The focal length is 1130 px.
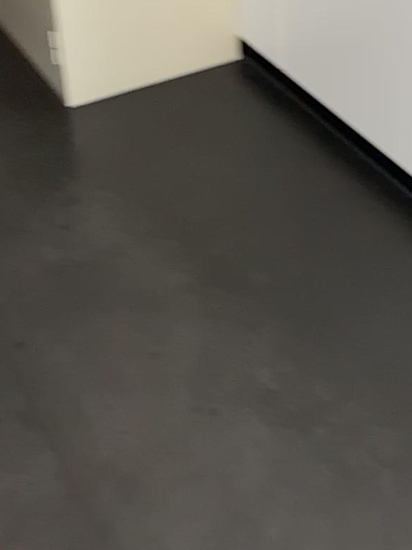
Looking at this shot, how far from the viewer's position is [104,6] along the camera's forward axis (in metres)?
2.77

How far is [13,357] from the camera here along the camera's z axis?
2.16m

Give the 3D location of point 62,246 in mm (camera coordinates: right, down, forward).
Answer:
(-303, -63, 2418)

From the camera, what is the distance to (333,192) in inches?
99.1

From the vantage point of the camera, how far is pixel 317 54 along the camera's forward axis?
2628 millimetres

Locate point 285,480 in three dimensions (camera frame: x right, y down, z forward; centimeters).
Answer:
(13, 33, 189)

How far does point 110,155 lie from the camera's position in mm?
2676

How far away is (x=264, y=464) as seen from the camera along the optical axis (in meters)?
1.92

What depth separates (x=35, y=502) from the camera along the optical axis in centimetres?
189

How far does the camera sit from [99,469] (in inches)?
76.3

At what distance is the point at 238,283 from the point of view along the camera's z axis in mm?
2291
